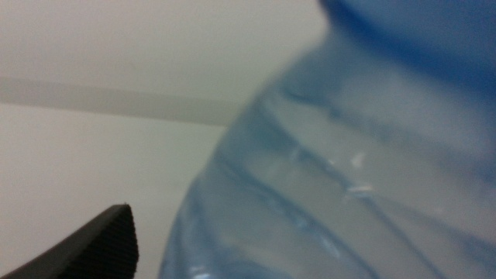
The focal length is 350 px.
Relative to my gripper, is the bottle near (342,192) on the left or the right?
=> Right, no doubt.
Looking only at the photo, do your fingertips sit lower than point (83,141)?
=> Yes.
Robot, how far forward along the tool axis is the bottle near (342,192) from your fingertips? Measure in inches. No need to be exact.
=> 5 in more.
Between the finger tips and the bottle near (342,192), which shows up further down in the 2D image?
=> The finger tips are further down in the 2D image.
